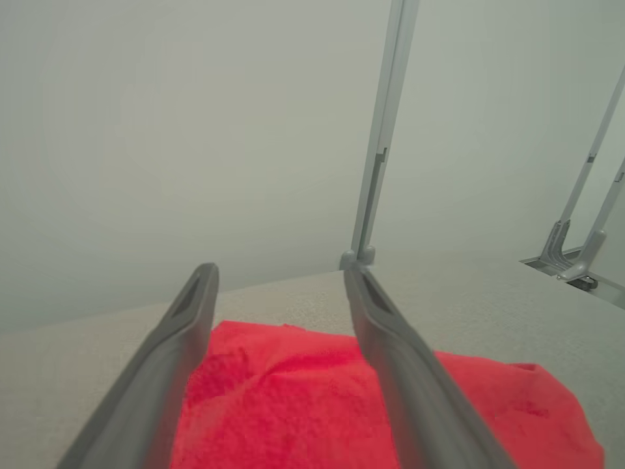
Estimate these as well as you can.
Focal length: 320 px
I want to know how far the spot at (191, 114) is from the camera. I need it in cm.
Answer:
52.4 cm
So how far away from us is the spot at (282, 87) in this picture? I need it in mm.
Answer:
587 mm
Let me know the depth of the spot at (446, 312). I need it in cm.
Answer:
40.4 cm
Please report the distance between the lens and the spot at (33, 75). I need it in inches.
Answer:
15.6 in
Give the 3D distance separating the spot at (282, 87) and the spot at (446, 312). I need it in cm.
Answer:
46.4 cm
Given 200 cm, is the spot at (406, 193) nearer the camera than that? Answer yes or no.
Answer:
yes
